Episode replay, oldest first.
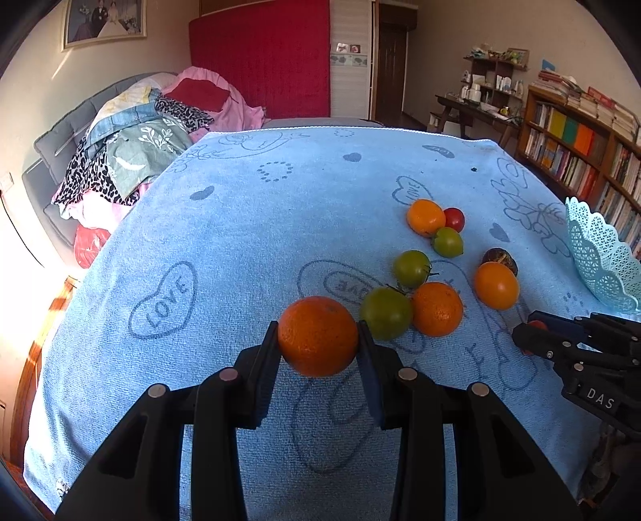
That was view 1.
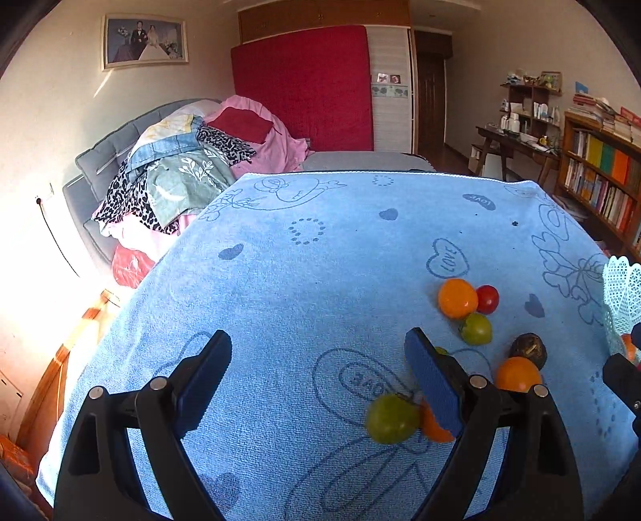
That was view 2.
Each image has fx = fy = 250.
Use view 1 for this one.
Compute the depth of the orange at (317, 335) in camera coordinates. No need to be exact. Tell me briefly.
About 96 mm from the camera.

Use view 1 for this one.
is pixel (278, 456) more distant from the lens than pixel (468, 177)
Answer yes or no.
No

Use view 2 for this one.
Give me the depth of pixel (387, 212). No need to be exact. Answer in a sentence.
I'd say 366 mm.

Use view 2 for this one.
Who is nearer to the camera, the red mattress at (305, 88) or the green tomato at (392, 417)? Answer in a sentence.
The nearer one is the green tomato.

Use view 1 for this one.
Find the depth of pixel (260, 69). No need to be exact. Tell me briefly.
Maybe 2220 mm.

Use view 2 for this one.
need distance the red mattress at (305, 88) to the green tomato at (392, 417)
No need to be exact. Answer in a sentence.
The distance is about 3253 mm.

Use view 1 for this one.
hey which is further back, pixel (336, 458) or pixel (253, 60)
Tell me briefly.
Looks like pixel (253, 60).

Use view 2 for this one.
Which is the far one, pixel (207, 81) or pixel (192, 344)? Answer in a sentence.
I think pixel (207, 81).

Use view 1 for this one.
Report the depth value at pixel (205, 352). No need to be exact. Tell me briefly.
143 mm or so.

